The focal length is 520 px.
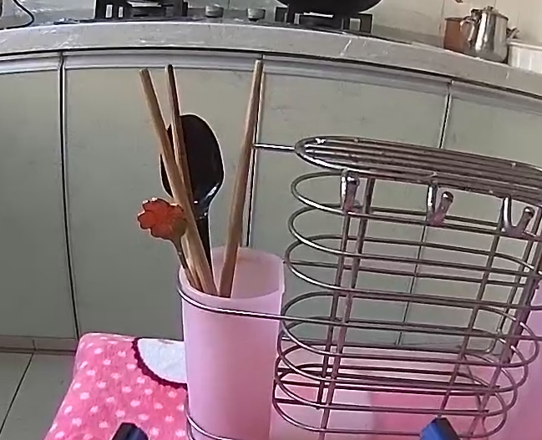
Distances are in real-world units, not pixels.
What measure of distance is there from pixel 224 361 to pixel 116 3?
1126mm

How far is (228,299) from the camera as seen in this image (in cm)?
26.2

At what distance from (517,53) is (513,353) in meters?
1.18

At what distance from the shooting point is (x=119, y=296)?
3.743 ft

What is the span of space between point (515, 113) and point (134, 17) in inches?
34.79

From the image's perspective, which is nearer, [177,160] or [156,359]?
[177,160]

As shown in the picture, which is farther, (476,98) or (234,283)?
(476,98)

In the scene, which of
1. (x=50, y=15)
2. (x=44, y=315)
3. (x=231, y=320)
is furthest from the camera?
(x=50, y=15)

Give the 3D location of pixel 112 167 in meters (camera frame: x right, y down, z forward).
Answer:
(-0.326, -0.115, 1.029)

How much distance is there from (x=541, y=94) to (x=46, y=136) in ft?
3.55

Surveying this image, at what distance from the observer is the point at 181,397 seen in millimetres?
408

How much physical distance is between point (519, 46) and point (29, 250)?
51.68 inches

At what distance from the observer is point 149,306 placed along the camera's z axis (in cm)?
115.6

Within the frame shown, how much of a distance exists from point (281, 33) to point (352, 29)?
33.9cm

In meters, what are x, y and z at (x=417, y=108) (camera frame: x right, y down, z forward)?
(0.306, -0.243, 1.043)

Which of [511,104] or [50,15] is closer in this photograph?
[511,104]

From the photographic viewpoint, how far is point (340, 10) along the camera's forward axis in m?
1.19

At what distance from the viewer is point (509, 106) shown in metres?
1.05

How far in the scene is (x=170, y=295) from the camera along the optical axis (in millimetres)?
1150

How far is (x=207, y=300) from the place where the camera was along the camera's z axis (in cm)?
26.3

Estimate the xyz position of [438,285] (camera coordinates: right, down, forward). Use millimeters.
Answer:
(406, 152, 1200)

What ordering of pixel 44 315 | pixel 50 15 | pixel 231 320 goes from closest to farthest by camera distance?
pixel 231 320 < pixel 44 315 < pixel 50 15

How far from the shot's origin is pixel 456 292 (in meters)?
1.21
